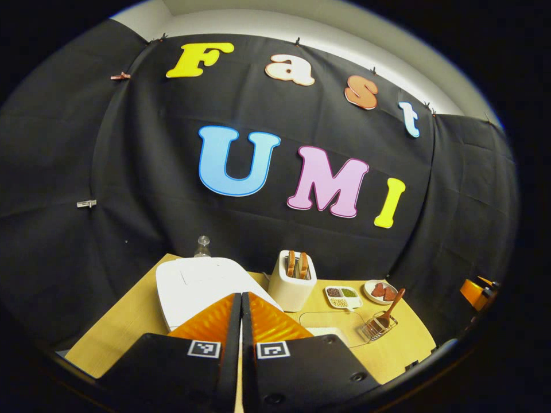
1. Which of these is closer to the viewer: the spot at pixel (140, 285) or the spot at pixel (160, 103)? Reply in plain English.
Depth-wise, of the spot at pixel (140, 285) and the spot at pixel (160, 103), the nearer is the spot at pixel (140, 285).
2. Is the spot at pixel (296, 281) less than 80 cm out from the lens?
Yes
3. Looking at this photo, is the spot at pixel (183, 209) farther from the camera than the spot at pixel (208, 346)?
Yes
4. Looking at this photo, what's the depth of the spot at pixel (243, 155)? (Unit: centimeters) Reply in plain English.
Along the camera's viewing axis, the spot at pixel (243, 155) is 68.5 cm out.
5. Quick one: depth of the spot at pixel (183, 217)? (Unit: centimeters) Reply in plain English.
The spot at pixel (183, 217) sits 67.2 cm from the camera.
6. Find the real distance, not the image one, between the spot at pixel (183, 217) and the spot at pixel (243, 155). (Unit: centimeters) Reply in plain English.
distance from the spot at pixel (183, 217) to the spot at pixel (243, 155) is roughly 37.2 cm
